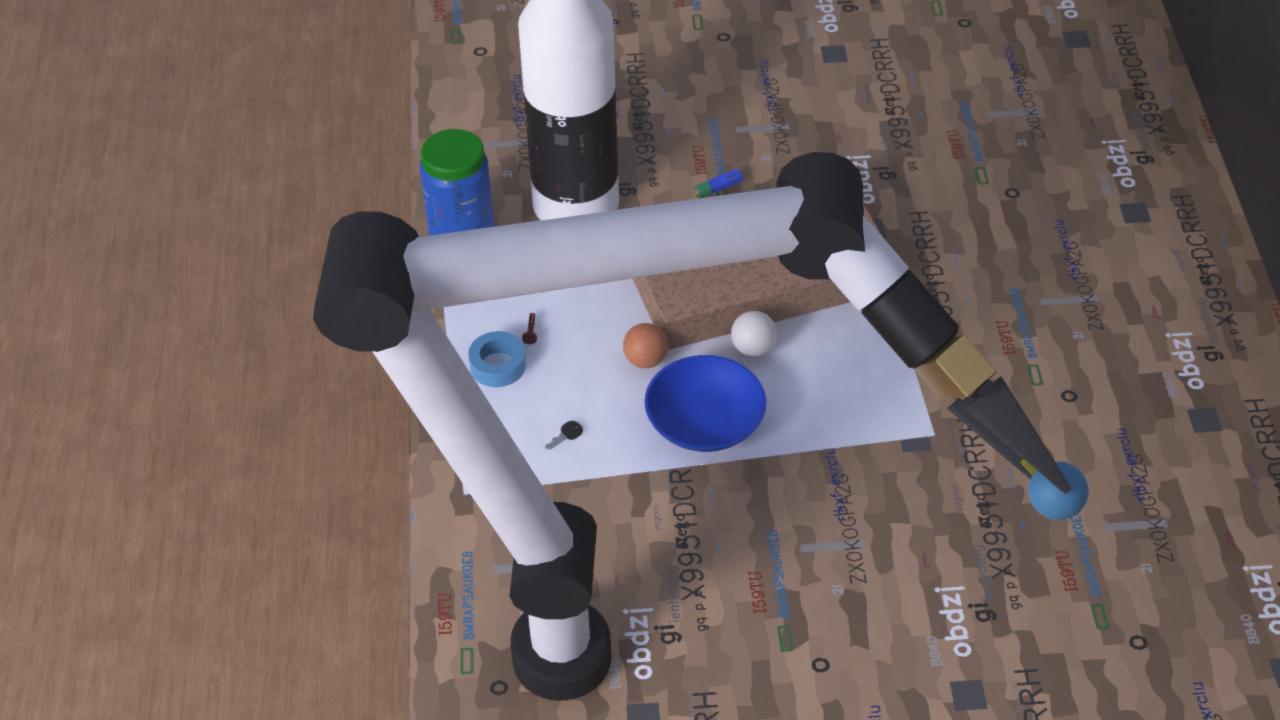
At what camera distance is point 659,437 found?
177.1 cm

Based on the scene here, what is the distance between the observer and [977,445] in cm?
176.0

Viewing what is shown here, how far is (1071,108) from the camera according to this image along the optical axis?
205.0 centimetres

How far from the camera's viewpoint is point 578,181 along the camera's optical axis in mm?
1889

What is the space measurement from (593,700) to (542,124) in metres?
0.565

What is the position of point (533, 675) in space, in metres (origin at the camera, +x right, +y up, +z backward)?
(-0.086, -0.256, -1.573)

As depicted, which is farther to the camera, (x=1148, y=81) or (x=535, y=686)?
(x=1148, y=81)

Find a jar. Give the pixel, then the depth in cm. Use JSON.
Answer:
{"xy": [455, 182], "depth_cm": 182.1}

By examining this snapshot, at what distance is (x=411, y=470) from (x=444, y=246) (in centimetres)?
51.3

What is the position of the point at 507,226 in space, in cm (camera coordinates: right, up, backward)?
(-8.9, 9.0, -130.5)

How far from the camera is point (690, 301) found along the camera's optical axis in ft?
5.981

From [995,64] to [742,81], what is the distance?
0.904ft

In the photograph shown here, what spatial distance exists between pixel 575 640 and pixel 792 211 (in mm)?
414

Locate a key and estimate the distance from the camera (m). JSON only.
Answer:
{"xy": [566, 433], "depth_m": 1.771}

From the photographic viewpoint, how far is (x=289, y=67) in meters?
3.445

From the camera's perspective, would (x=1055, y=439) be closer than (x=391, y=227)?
No

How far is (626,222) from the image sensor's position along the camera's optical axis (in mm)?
1324

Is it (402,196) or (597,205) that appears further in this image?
(402,196)

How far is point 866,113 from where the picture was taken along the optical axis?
6.725 feet
